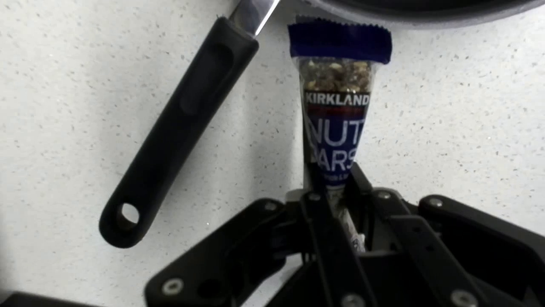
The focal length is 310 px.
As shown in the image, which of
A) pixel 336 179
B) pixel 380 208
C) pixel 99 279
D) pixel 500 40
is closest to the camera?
pixel 380 208

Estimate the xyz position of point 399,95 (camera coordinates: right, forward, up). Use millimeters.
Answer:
(95, 237, 41)

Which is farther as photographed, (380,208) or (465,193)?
(465,193)

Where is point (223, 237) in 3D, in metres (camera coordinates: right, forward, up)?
(-0.017, 0.103, -0.029)

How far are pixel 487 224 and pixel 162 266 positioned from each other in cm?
30.1

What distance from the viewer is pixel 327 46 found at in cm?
13.4

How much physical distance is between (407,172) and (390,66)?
8.9 cm

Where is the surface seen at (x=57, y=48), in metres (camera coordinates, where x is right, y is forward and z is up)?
(-0.172, 0.246, 0.080)

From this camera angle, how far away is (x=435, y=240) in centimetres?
9.0

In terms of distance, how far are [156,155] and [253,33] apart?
87 millimetres

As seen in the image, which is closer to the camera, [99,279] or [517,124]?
[517,124]

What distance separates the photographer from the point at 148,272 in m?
0.33

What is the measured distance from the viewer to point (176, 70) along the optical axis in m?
0.24

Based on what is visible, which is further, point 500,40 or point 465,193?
point 465,193

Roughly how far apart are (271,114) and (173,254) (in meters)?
0.18

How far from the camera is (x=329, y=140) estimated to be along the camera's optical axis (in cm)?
14.5

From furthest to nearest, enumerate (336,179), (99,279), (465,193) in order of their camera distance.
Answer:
(99,279) → (465,193) → (336,179)

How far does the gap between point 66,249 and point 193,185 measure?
0.541 feet

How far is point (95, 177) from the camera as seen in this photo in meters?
0.29

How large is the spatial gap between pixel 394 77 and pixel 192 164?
7.10 inches

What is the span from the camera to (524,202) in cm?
26.0

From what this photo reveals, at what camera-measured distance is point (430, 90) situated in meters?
0.23

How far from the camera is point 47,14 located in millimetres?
237
